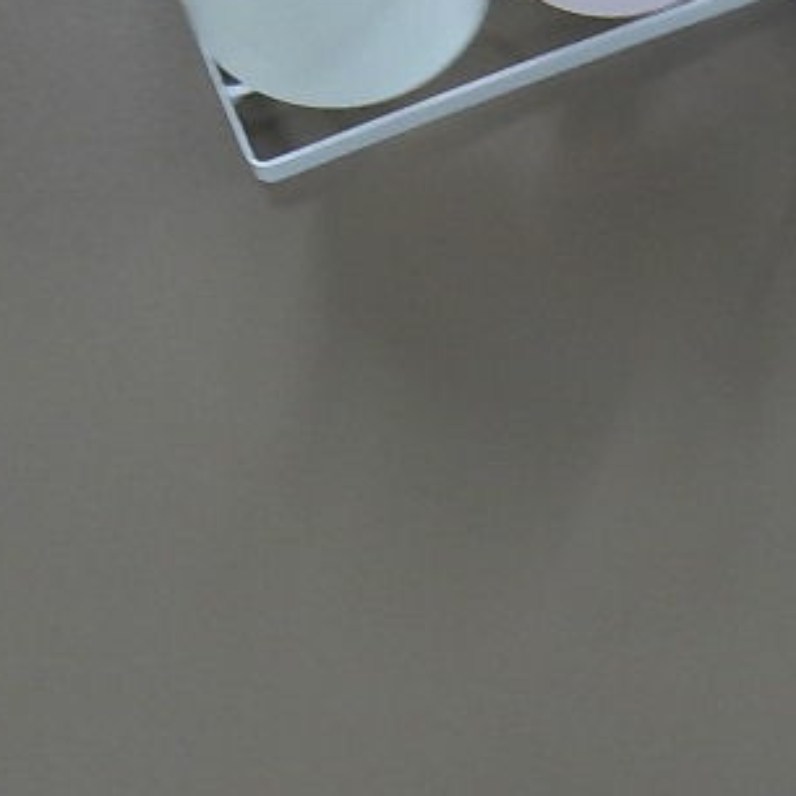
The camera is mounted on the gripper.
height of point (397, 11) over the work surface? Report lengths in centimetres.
10.8

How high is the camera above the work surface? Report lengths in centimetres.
36.7

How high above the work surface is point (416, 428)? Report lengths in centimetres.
0.0

